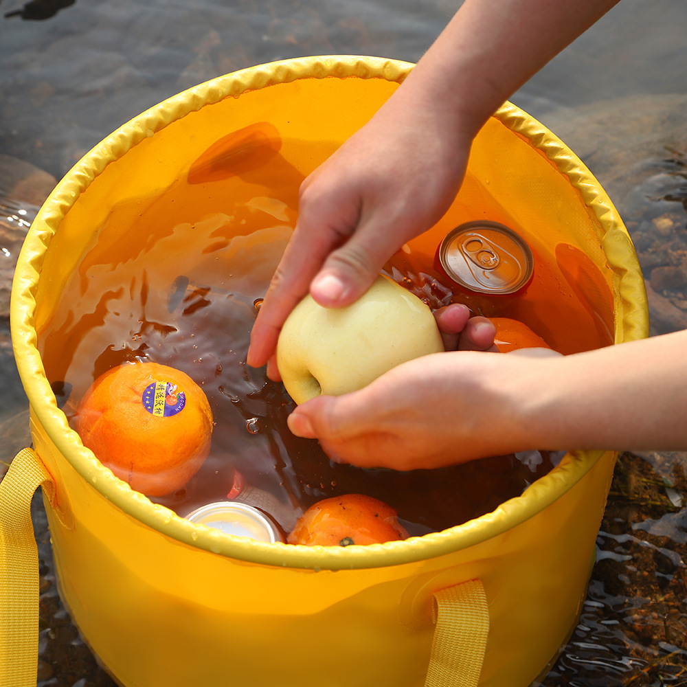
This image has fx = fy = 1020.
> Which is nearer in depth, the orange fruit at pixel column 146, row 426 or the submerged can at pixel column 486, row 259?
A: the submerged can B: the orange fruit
B
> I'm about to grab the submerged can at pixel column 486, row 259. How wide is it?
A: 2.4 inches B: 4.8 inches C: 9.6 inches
A
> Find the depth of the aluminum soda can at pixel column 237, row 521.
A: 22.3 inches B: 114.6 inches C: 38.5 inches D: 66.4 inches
A
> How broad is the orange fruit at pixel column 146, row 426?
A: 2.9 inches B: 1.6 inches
A
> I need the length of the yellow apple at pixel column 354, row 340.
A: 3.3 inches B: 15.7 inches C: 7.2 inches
A
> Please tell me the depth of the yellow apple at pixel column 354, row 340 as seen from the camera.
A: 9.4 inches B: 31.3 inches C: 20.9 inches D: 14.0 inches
C
